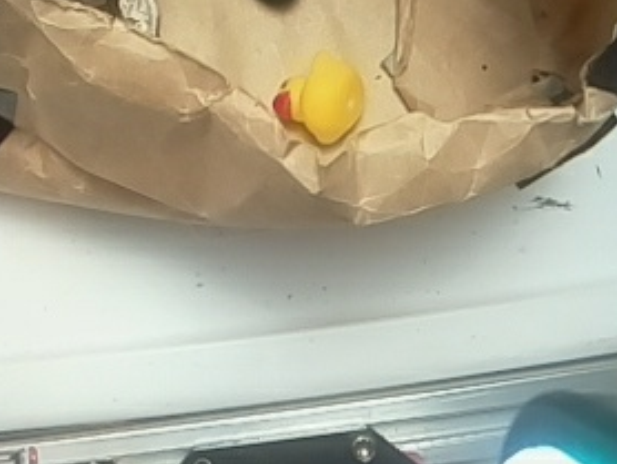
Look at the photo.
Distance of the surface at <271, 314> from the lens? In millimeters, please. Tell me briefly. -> Roughly 292 millimeters from the viewpoint.
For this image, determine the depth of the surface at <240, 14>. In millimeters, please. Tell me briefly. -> About 299 millimeters.
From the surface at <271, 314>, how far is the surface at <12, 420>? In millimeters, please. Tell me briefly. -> About 112 millimeters apart.
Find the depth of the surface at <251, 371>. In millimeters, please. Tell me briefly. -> Close to 290 millimeters.
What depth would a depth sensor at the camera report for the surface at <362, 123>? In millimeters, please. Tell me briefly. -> Around 301 millimeters.
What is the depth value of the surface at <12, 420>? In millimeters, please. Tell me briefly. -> Roughly 280 millimeters.
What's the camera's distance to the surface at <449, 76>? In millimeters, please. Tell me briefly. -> 304 millimeters or so.
